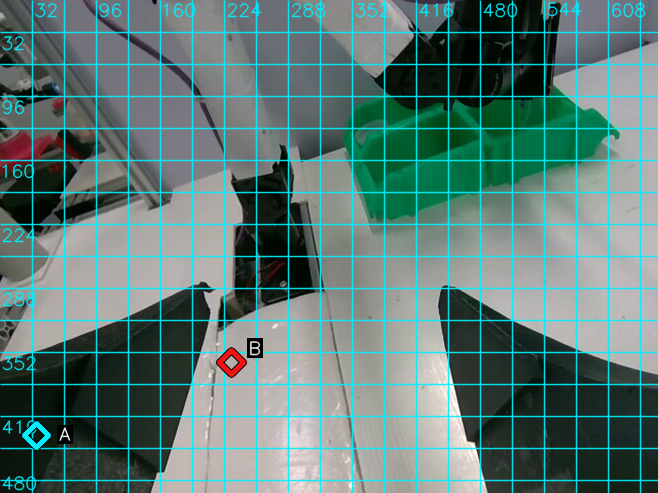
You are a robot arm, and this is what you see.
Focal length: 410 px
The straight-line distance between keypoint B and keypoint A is 16.9 inches.
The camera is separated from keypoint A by 2.6 inches.
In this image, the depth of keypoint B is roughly 18.6 inches.
